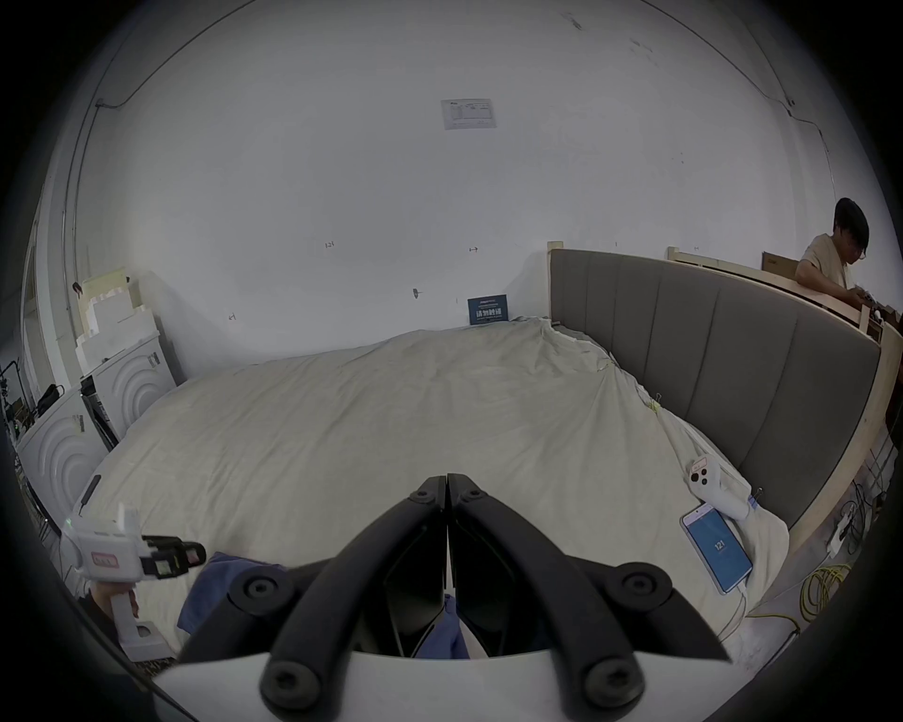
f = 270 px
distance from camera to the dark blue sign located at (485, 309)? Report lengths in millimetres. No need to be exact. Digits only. 1183
